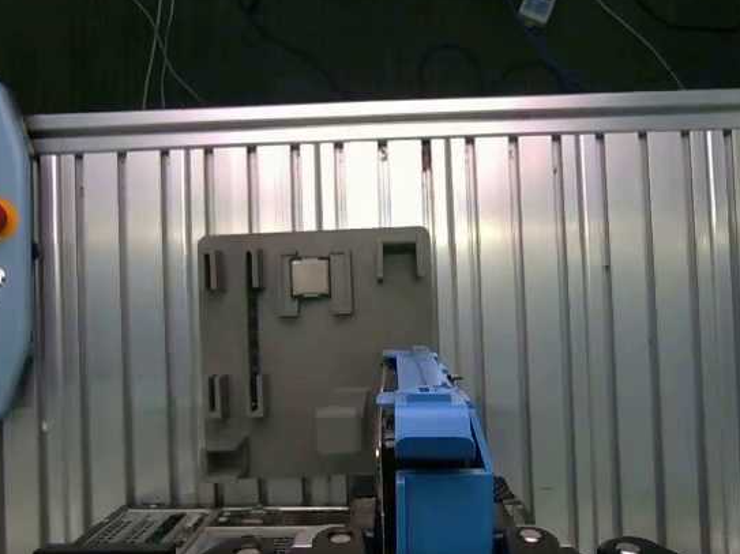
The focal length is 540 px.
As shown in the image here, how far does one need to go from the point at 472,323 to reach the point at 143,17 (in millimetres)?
1311

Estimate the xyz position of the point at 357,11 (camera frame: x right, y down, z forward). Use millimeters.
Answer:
(-30, -660, 1359)

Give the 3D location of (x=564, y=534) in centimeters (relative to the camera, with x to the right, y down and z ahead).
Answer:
(17.6, 23.3, 47.3)

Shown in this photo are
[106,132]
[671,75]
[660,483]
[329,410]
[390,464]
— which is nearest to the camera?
[390,464]

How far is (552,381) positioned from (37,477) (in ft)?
1.56

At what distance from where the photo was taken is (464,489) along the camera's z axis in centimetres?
11.4

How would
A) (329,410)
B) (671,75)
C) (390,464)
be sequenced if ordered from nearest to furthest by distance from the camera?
(390,464) → (329,410) → (671,75)

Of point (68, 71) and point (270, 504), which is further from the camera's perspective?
point (68, 71)

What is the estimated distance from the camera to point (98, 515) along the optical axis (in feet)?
1.61

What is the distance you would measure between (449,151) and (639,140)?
0.584 ft

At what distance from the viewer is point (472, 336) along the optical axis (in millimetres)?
487

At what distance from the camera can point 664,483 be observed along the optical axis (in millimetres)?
473

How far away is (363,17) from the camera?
1358 millimetres

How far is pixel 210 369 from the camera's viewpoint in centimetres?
48.6

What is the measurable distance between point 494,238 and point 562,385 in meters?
0.15

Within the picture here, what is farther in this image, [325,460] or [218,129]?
[218,129]

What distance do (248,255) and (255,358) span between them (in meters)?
0.09

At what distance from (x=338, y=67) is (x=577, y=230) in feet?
3.36

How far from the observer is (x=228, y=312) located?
1.598 feet

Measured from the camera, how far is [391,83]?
4.424 feet

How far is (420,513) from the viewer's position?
0.11 metres

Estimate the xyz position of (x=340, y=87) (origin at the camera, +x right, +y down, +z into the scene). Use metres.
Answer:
(-0.073, -0.467, 1.353)

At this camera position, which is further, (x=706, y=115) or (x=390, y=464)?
(x=706, y=115)
